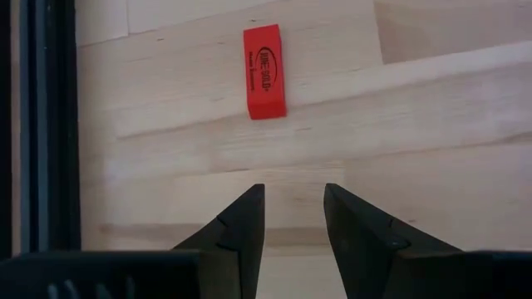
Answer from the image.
<question>A hand sweeping in sideways from the right side of the frame would come level with which one first, the black frame rail at pixel (50, 124) or the red eraser at pixel (265, 61)?
Options: the red eraser | the black frame rail</question>
<answer>the red eraser</answer>
<question>Suppose the black frame rail at pixel (50, 124) gets bumped leftward in the photo. Does that move it toward the centre?
Options: no | yes</question>
<answer>no</answer>
